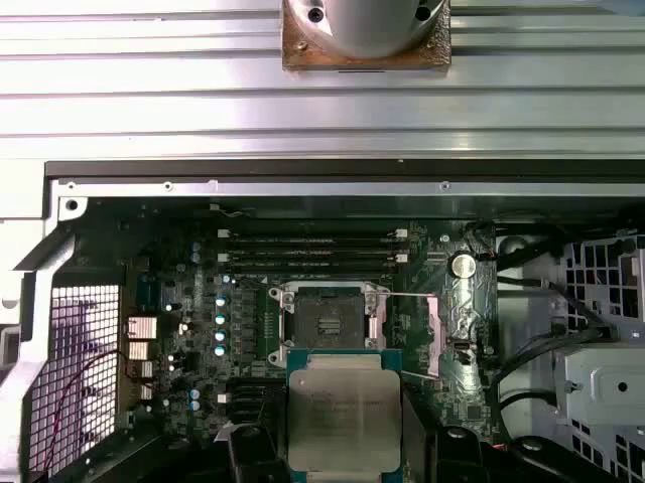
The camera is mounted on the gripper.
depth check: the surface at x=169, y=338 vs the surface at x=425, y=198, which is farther The surface at x=169, y=338.
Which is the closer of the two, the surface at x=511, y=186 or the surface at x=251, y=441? The surface at x=251, y=441.
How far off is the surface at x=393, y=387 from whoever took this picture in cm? 14.9 cm.
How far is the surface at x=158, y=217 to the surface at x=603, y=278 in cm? 34.8 cm.
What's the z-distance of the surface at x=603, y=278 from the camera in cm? 29.8 cm.
